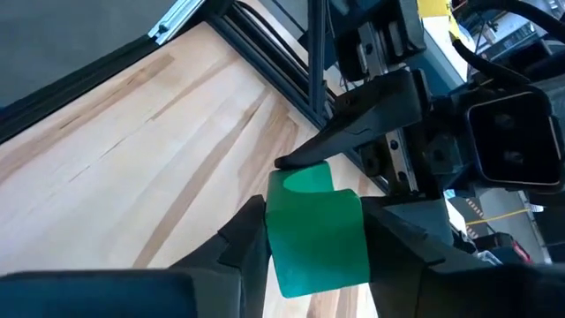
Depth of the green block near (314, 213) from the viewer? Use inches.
It's 3.4 in away.
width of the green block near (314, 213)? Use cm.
About 2.9 cm.
